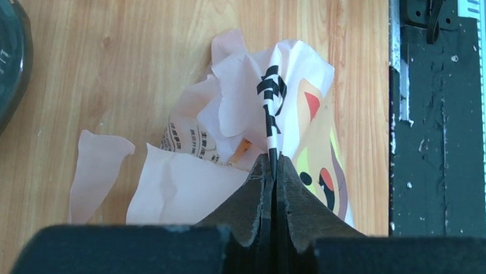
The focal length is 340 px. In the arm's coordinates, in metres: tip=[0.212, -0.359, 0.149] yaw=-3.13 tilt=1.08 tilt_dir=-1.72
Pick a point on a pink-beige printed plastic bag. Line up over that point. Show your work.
Pink-beige printed plastic bag: at (255, 111)
Going straight down, the gripper lands at: (227, 170)
Offset right in the picture ≈ -0.012 m (measured parallel to the ground, though from here the point appears right of the landing spot)
Offset up in the picture ≈ 0.020 m
Picture right, in the arm's axes = (cos(yaw), sin(yaw)) = (cos(-3.13), sin(-3.13)) = (-1.000, -0.012)
Picture up, in the arm's axes = (-sin(yaw), cos(yaw)) = (0.012, -1.000)
Move = offset right × picture right + offset up × picture up = -0.012 × (-1.000, -0.012) + 0.020 × (0.012, -1.000) = (0.012, -0.020) m
Goal = tip + move = (0.212, -0.359) + (0.012, -0.020) = (0.224, -0.379) m
Distance to move = √(0.012² + (-0.020)²) = 0.023 m
Already lined up (within 0.02 m)? 0.023 ≥ 0.02, so no
